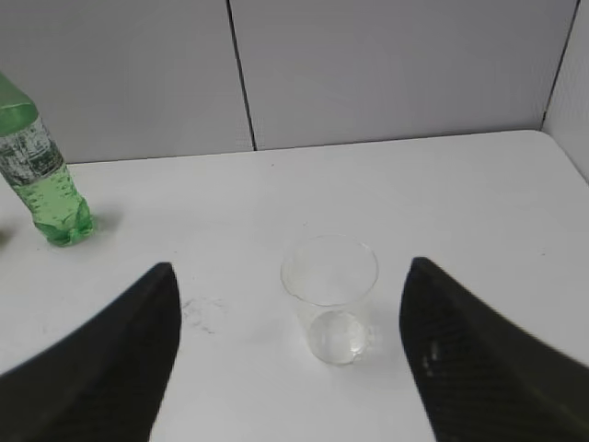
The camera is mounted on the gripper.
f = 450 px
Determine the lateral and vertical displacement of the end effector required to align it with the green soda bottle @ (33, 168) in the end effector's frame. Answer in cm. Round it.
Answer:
Move 26 cm left and 8 cm down.
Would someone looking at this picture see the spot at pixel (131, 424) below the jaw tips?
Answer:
Yes.
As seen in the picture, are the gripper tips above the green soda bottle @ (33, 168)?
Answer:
No.
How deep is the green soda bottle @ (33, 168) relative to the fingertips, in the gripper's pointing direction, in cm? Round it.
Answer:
Looks like 34 cm.
